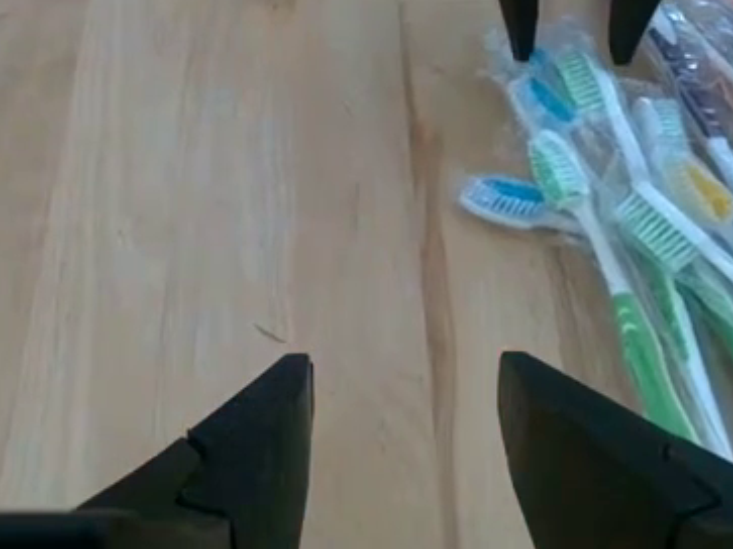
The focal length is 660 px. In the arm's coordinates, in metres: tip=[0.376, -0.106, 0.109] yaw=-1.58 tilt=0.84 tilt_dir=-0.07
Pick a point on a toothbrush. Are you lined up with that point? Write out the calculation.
Toothbrush: at (503, 200)
Going straight down, the gripper lands at: (347, 486)
Gap right in the picture ≈ 0.055 m
Gap up in the picture ≈ 0.097 m
Picture right, in the arm's axes = (cos(yaw), sin(yaw)) = (cos(-1.58), sin(-1.58)) = (-0.009, -1.000)
Picture up, in the arm's axes = (-sin(yaw), cos(yaw)) = (1.000, -0.009)
Move = gap right × picture right + gap up × picture up = 0.055 × (-0.009, -1.000) + 0.097 × (1.000, -0.009) = (0.097, -0.056) m
Target = tip + move = (0.376, -0.106) + (0.097, -0.056) = (0.473, -0.162) m
Length of the move = √(0.097² + (-0.056)²) = 0.112 m
Lined up (within 0.02 m)? 0.112 ≥ 0.02, so no
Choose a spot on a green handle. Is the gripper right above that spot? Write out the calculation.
Green handle: at (643, 348)
Going straight down, the gripper lands at: (347, 486)
Gap right in the picture ≈ 0.098 m
Gap up in the picture ≈ 0.042 m
Picture right, in the arm's axes = (cos(yaw), sin(yaw)) = (cos(-1.58), sin(-1.58)) = (-0.009, -1.000)
Picture up, in the arm's axes = (-sin(yaw), cos(yaw)) = (1.000, -0.009)
Move = gap right × picture right + gap up × picture up = 0.098 × (-0.009, -1.000) + 0.042 × (1.000, -0.009) = (0.041, -0.098) m
Target = tip + move = (0.376, -0.106) + (0.041, -0.098) = (0.417, -0.204) m
Length of the move = √(0.041² + (-0.098)²) = 0.106 m
Lined up (within 0.02 m)? 0.106 ≥ 0.02, so no
